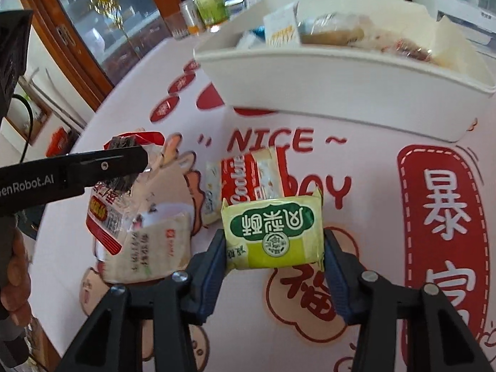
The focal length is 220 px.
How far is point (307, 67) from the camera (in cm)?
17.4
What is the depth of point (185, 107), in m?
0.299
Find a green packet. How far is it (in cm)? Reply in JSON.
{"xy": [272, 233], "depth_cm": 10.8}
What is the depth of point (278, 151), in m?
0.219
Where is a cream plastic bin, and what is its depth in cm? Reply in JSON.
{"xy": [375, 88], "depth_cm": 16.6}
